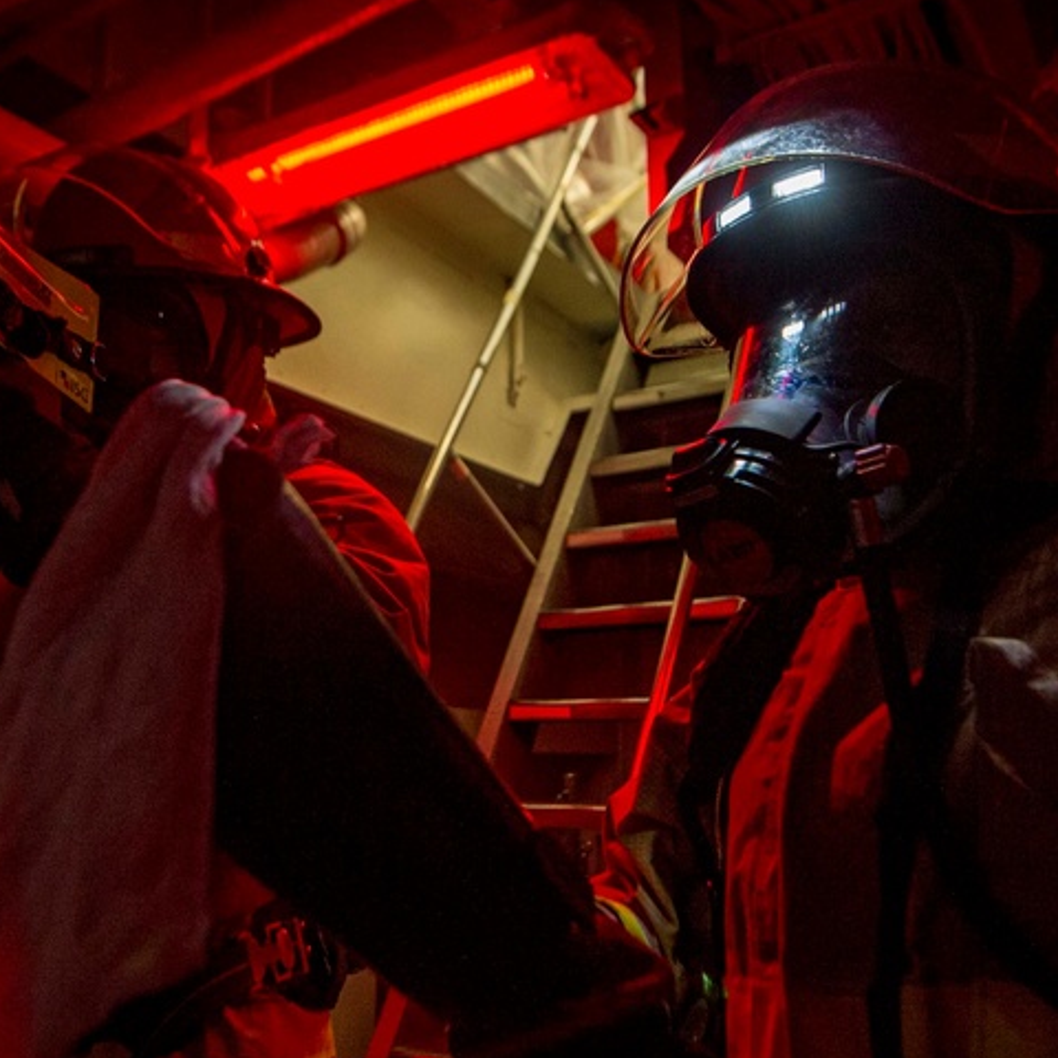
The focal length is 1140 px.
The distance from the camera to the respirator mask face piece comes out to 791 mm.
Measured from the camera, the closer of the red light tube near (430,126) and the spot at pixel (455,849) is the spot at pixel (455,849).
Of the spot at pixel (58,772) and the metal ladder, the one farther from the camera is the metal ladder.
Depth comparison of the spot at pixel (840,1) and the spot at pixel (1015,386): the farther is the spot at pixel (840,1).
